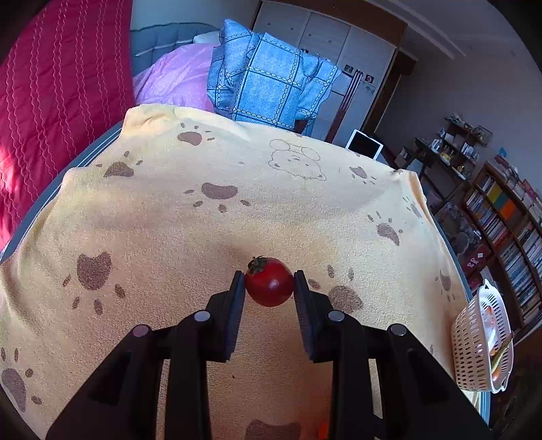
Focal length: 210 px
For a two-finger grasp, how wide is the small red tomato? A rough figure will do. 3 centimeters
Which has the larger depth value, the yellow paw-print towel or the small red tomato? The yellow paw-print towel
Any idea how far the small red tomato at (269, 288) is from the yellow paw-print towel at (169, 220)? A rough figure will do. 13 centimeters
